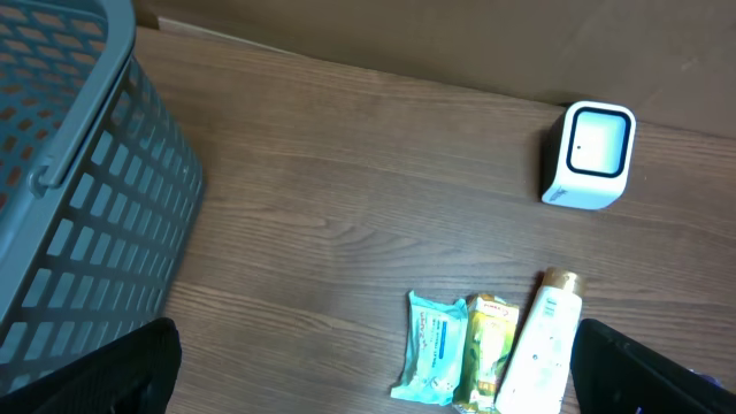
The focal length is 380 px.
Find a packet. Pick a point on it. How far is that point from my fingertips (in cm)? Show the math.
Where the fingertips would meet: pixel (365, 340), depth: about 9.5 cm
Packet: pixel (430, 377), depth: about 43.0 cm
Forward = object depth - fingertip depth = 43.0 - 9.5 = 33.5 cm
Right of the fingertips: about 7.2 cm
Down from the fingertips: about 16.2 cm
Distance = sqrt(forward^2 + right^2 + down^2) = sqrt(33.5^2 + 7.2^2 + 16.2^2) = 37.9 cm
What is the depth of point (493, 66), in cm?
53.6
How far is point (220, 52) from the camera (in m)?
0.598
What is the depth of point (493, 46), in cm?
50.5
